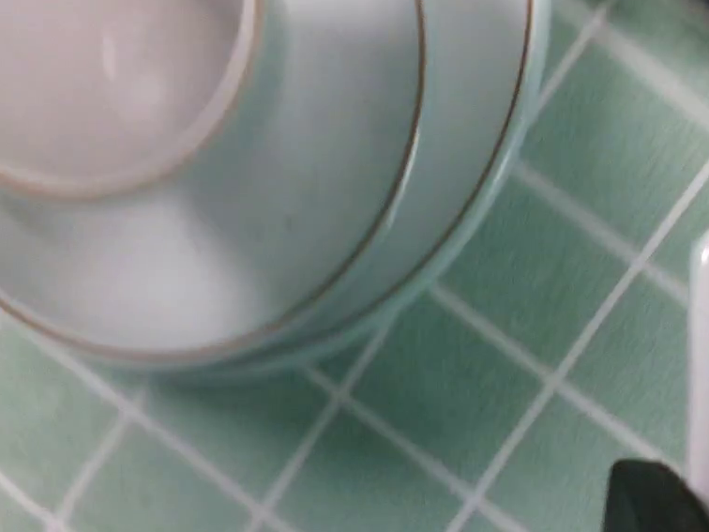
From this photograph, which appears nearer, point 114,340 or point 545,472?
point 114,340

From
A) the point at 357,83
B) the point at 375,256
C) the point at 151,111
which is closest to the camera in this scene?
the point at 151,111

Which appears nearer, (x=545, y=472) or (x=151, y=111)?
(x=151, y=111)

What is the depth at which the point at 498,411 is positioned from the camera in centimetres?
23.9

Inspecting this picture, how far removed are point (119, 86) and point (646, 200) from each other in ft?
0.467

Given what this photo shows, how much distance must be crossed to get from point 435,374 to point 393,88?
8.7 centimetres

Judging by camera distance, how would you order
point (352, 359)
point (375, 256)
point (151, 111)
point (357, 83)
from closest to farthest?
point (151, 111) → point (357, 83) → point (375, 256) → point (352, 359)

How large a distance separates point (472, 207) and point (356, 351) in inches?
2.20

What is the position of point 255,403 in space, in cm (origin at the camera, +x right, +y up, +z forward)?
(-2.9, -4.0, 24.8)

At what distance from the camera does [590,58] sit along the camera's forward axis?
231 mm

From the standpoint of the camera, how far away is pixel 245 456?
24.8 cm

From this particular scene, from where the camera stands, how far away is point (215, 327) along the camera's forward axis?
20.5 cm

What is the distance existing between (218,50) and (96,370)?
13.2 centimetres

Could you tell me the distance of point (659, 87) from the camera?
229 mm

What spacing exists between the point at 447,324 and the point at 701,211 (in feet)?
0.250

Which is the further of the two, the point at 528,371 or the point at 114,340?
the point at 528,371

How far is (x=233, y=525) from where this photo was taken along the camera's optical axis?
0.815 feet

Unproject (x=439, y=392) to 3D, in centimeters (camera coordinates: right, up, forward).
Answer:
(2.4, -3.6, 24.1)

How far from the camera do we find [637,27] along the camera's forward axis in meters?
0.228

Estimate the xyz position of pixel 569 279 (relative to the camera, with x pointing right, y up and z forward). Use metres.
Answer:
(0.060, -0.004, 0.235)

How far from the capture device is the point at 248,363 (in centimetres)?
24.7

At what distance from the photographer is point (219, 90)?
0.153 metres
